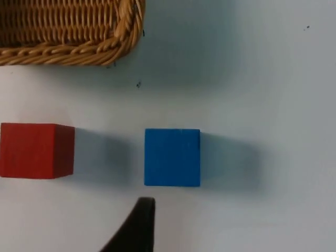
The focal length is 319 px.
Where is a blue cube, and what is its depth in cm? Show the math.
Pixel: (173, 156)
Edges: (172, 186), (172, 128)
Apparent span = 186 - 128 = 58 px
Actual span ≈ 5.0 cm
Distance = focal length * actual span / apparent span = 319 * 5.0 / 58 = 27.5 cm
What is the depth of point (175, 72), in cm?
33.3
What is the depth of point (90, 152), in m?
0.334
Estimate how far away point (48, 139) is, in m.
0.285
